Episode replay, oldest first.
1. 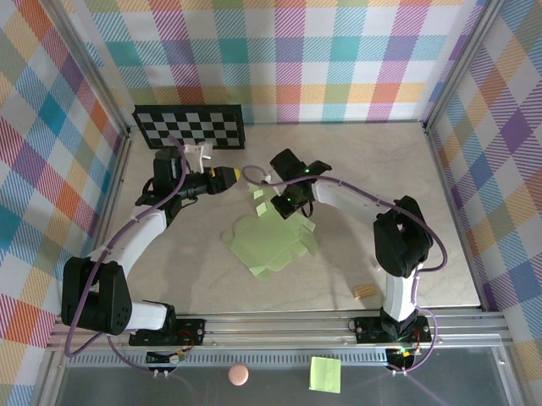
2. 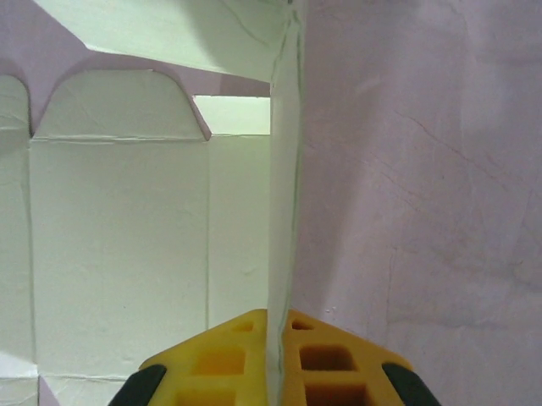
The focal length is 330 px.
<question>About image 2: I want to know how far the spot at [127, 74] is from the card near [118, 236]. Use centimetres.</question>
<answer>approx. 8.9cm</answer>
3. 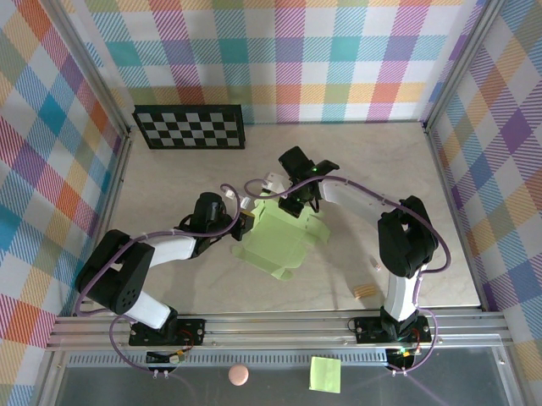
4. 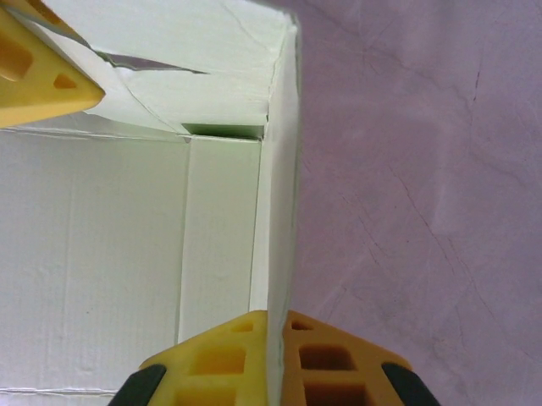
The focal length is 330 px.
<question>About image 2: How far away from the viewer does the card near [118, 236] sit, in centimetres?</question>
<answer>approx. 18.2cm</answer>
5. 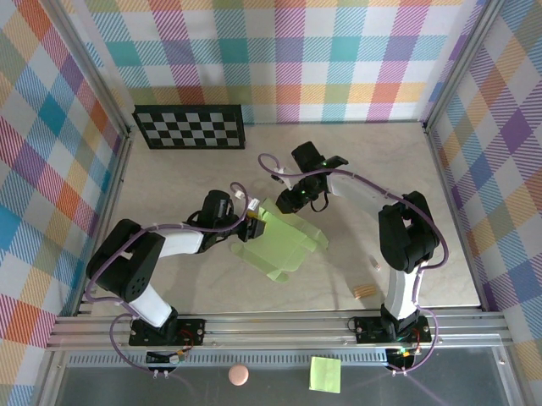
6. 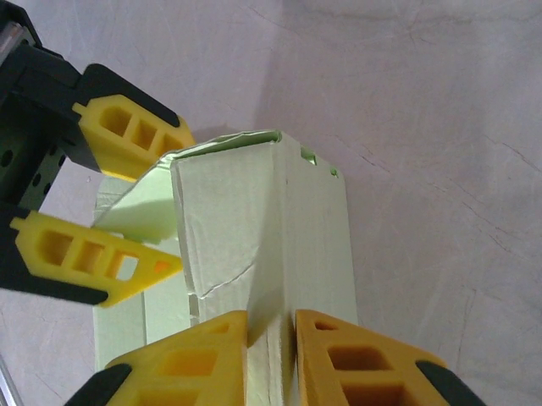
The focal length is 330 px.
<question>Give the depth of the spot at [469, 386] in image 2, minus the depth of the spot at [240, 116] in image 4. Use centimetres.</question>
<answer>4.1cm</answer>
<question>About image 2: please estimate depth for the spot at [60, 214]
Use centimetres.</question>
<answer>approx. 18.4cm</answer>
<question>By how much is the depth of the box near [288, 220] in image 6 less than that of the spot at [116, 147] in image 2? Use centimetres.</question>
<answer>8.9cm</answer>
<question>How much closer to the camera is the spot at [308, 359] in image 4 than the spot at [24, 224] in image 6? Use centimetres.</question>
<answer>3.7cm</answer>
